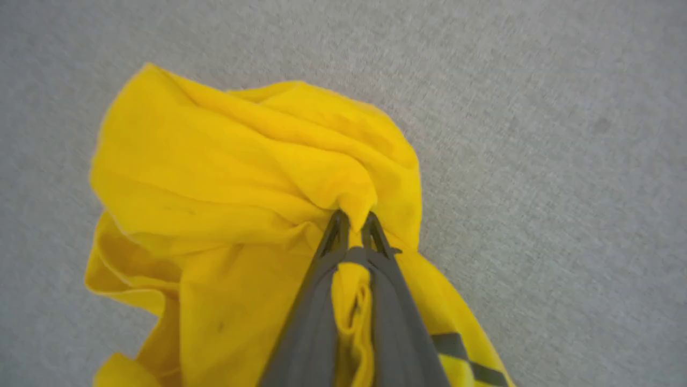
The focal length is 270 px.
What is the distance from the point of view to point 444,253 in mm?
117

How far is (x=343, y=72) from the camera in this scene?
0.403 feet

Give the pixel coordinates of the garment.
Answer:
[230, 160]

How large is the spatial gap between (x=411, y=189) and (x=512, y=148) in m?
0.054

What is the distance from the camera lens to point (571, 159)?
120mm

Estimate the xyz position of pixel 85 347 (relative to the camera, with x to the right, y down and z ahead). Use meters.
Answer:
(-0.130, 0.079, 0.126)

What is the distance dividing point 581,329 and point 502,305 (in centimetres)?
3.9

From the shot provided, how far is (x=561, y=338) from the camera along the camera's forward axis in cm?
11.4

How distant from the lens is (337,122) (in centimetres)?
10.8

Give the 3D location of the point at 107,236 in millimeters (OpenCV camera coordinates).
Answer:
(-97, 19, 106)

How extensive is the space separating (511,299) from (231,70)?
0.542ft

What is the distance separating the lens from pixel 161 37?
0.126 meters

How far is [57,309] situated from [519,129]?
24.4cm

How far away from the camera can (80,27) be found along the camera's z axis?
0.128m

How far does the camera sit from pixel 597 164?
120mm
